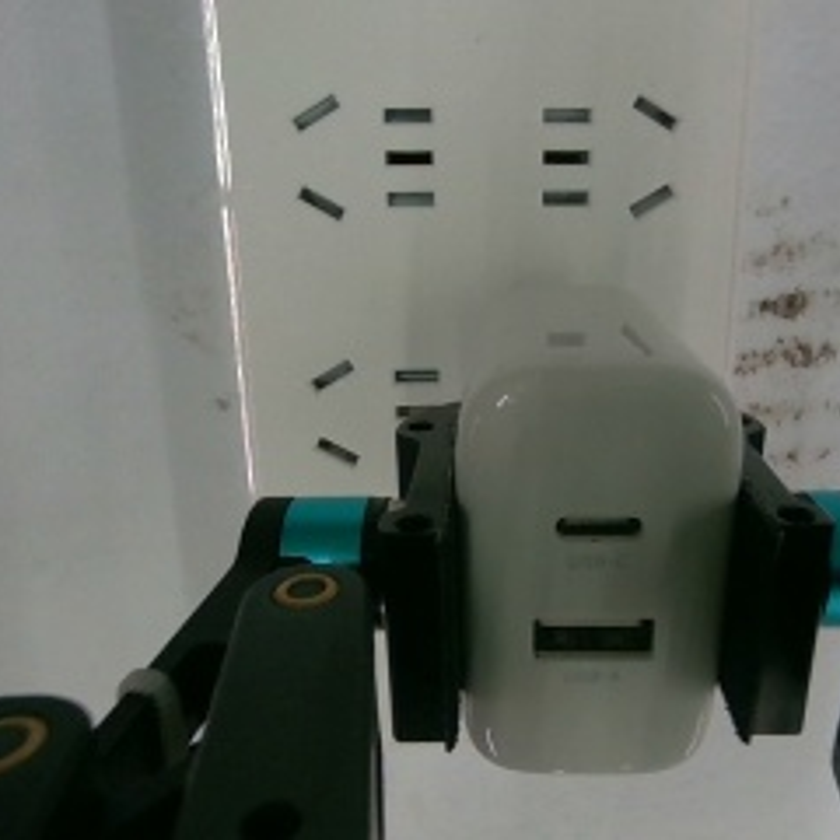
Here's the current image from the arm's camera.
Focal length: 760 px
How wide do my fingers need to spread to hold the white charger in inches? 1.1 inches
